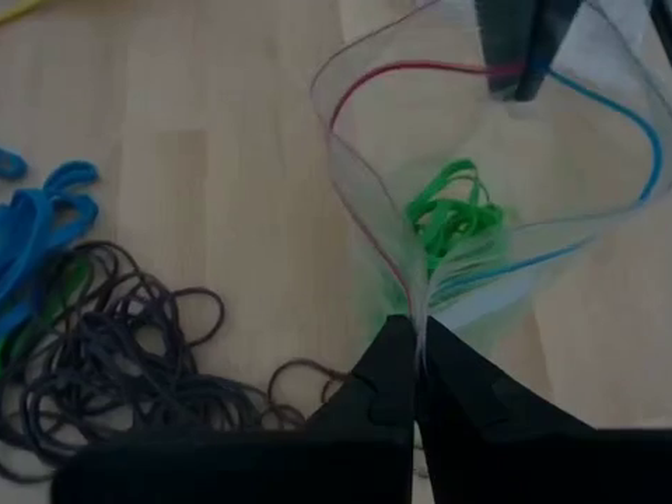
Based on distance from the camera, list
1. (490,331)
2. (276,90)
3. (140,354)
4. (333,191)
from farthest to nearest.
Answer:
(276,90) → (333,191) → (490,331) → (140,354)

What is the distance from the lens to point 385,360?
7.9 cm

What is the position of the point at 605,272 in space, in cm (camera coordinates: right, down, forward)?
(15.9, 1.2, 25.3)

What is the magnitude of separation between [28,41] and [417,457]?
31.1 centimetres

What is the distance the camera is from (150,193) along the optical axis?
0.811 feet

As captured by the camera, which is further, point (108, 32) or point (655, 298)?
point (108, 32)

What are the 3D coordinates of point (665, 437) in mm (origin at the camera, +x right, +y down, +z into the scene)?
(26, 15, 33)

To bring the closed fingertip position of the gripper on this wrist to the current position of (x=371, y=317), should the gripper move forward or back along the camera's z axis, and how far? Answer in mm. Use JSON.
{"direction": "forward", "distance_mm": 125}

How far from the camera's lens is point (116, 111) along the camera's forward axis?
0.861 ft

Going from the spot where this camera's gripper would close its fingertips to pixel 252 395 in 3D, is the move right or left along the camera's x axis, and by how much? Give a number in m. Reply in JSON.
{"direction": "left", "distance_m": 0.059}

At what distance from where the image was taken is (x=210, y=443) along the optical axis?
3.6 cm

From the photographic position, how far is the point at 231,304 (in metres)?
0.230

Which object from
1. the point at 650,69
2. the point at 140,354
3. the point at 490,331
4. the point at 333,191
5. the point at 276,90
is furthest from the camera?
the point at 650,69

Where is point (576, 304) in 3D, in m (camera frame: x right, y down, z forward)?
(0.136, 0.030, 0.244)

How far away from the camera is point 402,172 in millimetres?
261

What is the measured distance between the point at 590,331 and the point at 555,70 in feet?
0.598

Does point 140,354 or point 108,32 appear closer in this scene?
point 140,354

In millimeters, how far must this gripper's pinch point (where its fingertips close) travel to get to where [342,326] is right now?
125

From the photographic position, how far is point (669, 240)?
265mm

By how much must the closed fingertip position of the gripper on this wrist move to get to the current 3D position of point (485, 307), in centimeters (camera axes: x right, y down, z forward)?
(6.1, 1.0, 13.1)

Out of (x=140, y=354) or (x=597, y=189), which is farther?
(x=597, y=189)

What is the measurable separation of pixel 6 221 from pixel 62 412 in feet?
0.288

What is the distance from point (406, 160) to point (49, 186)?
0.185 meters

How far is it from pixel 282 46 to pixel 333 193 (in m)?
0.107

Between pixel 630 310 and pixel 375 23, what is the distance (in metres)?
0.243

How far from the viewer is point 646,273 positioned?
10.05 inches

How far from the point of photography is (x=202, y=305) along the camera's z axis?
0.229 m
